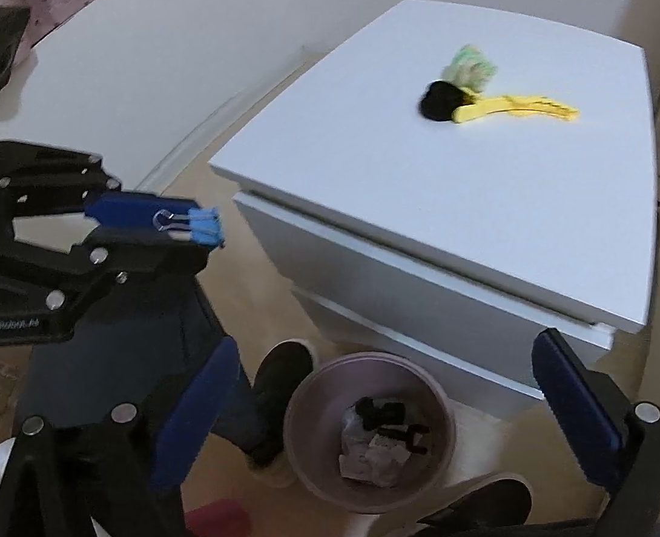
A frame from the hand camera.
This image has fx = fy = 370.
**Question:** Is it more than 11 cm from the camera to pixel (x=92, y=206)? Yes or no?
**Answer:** Yes.

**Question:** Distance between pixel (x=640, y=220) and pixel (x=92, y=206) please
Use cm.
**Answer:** 31.7 cm.

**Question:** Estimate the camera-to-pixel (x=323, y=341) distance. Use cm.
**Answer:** 71.7 cm.

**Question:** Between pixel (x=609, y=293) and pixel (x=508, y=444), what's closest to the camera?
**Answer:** Pixel (x=609, y=293).

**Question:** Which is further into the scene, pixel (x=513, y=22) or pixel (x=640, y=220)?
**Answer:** Pixel (x=513, y=22).

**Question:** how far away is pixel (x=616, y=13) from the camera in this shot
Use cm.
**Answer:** 55.0 cm.

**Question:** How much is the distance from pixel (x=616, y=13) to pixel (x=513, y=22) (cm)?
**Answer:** 60.7 cm.

